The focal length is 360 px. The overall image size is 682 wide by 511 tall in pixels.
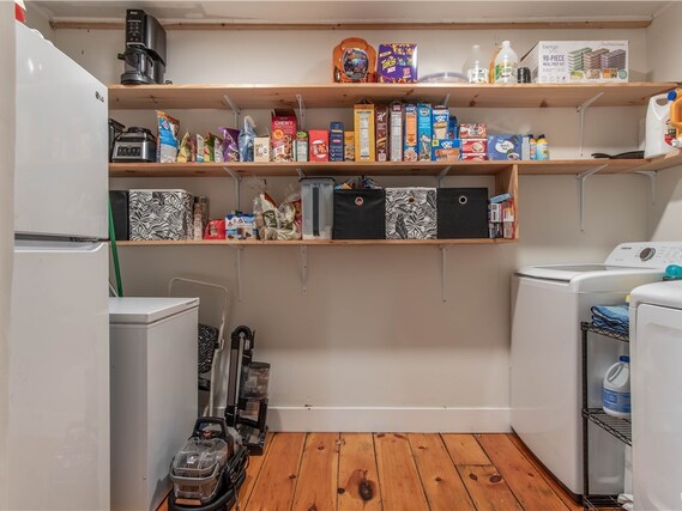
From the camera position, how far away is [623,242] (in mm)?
2059

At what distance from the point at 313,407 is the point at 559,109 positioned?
228 cm

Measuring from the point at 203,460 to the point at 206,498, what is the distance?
14 cm

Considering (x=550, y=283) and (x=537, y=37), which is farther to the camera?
(x=537, y=37)

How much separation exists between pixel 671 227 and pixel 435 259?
4.04 ft

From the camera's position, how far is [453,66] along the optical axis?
2.09 metres

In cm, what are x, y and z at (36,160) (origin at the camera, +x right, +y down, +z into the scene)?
(-76, -24, 90)

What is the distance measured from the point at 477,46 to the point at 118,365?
2.38 metres

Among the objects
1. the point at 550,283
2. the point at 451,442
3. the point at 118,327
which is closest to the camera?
the point at 118,327

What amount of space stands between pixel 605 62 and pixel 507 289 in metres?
1.29

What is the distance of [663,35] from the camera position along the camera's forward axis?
1927 mm

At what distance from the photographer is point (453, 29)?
6.83 feet

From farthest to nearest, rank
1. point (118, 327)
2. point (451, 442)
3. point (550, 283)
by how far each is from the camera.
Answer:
point (451, 442) > point (550, 283) > point (118, 327)

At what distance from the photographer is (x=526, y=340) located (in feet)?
6.11

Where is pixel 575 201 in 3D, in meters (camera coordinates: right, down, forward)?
(1.39, -0.32, 2.09)

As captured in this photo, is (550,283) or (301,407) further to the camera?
(301,407)

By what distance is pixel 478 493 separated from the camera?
157cm

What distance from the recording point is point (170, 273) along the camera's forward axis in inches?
84.0

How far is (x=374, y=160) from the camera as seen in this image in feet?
5.94

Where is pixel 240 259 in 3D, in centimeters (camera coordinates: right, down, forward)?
(-60, 2, 213)

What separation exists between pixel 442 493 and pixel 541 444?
1.84ft

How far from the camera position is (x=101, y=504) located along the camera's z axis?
1.15 m
